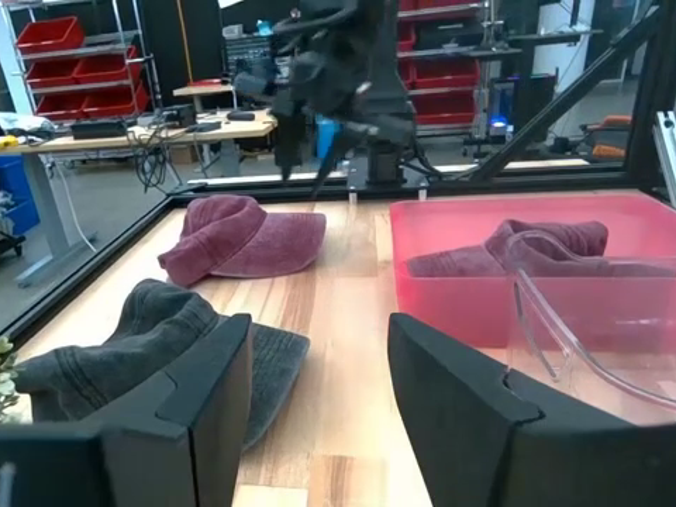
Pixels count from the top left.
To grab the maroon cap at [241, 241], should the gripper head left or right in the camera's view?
Left.
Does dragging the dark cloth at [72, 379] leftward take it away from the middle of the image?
Yes.
